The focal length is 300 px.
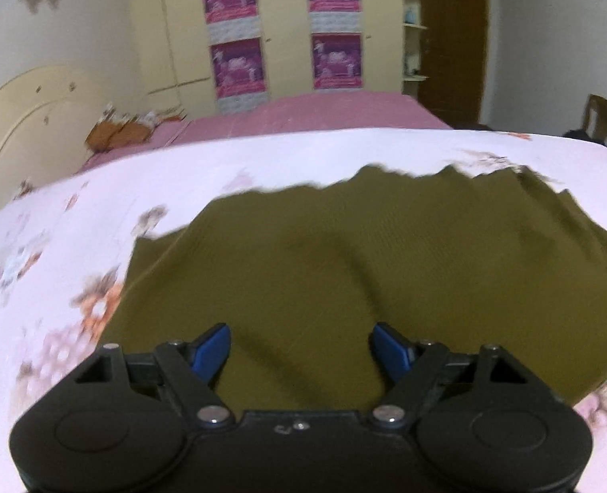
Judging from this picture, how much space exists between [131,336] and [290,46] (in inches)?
85.84

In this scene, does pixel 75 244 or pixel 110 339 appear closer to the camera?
pixel 110 339

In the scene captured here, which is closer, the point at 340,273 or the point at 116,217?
the point at 340,273

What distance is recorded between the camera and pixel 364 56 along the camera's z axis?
5.996ft

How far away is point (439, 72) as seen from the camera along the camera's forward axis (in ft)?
7.025

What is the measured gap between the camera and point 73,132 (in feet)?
3.342

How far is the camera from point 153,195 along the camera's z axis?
32.9 cm

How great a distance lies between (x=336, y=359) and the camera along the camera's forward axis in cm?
13.6

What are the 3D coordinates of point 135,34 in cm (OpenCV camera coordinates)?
(-117.5, -150.8, 144.4)

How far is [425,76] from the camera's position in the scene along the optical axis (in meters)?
2.161

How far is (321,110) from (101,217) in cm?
135.5

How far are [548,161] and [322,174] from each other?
1.403 ft

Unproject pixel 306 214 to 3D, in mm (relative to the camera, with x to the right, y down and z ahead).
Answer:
(3, -25, 234)

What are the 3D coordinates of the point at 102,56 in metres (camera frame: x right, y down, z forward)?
(-1.162, -1.121, 1.167)

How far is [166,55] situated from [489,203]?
7.336 feet

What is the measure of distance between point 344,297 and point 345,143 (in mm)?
308

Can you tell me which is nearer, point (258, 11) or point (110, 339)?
point (110, 339)

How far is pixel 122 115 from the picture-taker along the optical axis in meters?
1.347

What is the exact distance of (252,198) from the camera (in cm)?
25.7

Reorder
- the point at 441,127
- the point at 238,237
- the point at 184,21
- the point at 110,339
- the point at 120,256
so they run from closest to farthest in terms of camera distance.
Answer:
1. the point at 110,339
2. the point at 238,237
3. the point at 120,256
4. the point at 441,127
5. the point at 184,21

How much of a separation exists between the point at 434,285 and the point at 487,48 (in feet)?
10.016

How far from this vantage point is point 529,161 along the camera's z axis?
37.8 centimetres

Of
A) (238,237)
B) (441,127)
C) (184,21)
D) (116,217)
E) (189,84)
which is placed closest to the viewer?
(238,237)
